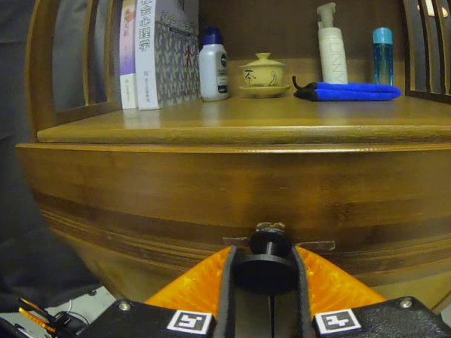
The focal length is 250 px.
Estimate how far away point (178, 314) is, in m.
0.067
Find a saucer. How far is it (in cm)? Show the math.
Pixel: (265, 93)
Endpoints: (240, 92), (286, 91)
Size in the image = sqrt((286 - 240)^2 + (92 - 91)^2) = 46 px
Actual size: about 7.3 cm
Depth = focal length * actual size / size in the image = 250 * 7.3 / 46 = 39.7 cm
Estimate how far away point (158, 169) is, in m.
0.166
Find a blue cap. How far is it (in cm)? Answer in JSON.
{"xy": [211, 37], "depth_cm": 34.8}
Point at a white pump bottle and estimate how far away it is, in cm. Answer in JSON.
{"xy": [330, 46], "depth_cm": 37.3}
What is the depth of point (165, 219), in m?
0.174
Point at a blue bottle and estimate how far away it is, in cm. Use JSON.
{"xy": [382, 56], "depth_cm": 35.6}
